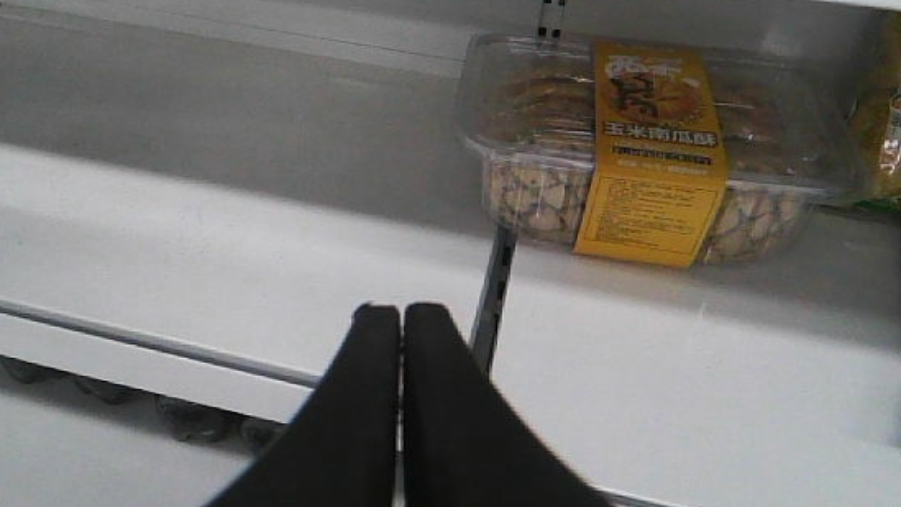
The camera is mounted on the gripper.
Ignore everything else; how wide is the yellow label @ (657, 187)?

That'd be about 71 millimeters.

